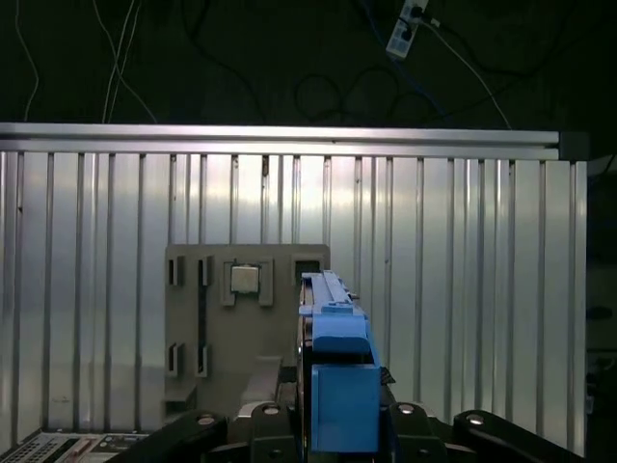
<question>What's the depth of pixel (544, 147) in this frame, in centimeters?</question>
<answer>About 49.5 cm</answer>
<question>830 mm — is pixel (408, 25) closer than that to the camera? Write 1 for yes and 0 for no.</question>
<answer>0</answer>
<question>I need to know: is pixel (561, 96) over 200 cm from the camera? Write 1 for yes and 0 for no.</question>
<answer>0</answer>
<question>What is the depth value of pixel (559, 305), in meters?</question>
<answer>About 0.490 m</answer>
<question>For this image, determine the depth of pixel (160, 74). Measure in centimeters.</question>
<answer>About 132.5 cm</answer>
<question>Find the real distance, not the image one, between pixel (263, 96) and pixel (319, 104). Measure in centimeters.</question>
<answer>About 19.5 cm</answer>
